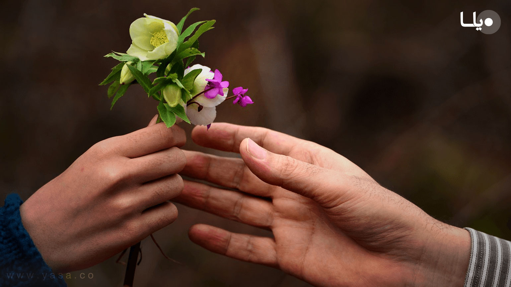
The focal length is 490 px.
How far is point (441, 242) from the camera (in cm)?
38.3
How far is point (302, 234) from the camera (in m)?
0.41
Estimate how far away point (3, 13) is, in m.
0.51
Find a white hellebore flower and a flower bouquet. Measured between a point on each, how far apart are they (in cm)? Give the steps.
White hellebore flower: pixel (202, 99), depth ≈ 34.2 cm
Flower bouquet: pixel (169, 80), depth ≈ 32.7 cm
Gap in the image plane ≈ 2.4 cm
Depth gap = 34.2 − 32.7 = 1.5 cm
Distance = √(gap in the image plane² + depth gap²) = √(2.4² + 1.5²) = 2.8 cm
